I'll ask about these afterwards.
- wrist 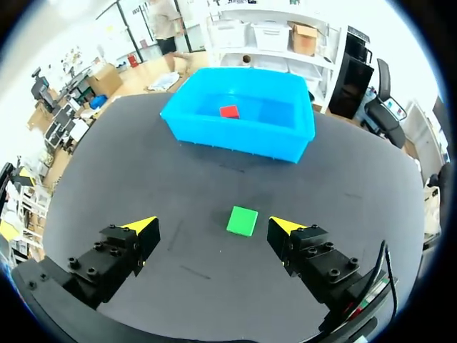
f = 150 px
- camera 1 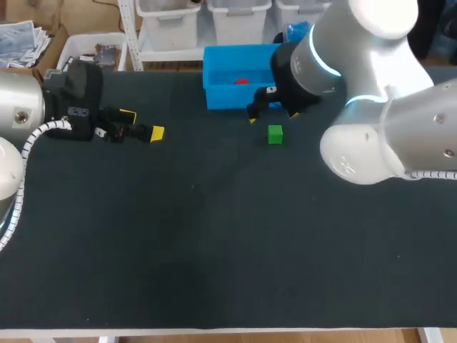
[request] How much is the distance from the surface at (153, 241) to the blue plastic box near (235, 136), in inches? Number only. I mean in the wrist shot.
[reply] 6.6
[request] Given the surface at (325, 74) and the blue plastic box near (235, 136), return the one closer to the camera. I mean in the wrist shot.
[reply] blue plastic box near (235, 136)
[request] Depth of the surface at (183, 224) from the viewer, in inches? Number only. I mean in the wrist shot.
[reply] 7.6
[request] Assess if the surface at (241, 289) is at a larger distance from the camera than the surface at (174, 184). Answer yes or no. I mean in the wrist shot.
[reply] No.
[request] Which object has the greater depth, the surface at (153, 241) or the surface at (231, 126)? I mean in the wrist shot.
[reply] surface at (231, 126)
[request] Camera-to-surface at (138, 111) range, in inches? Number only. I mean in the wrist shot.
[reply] 13.6
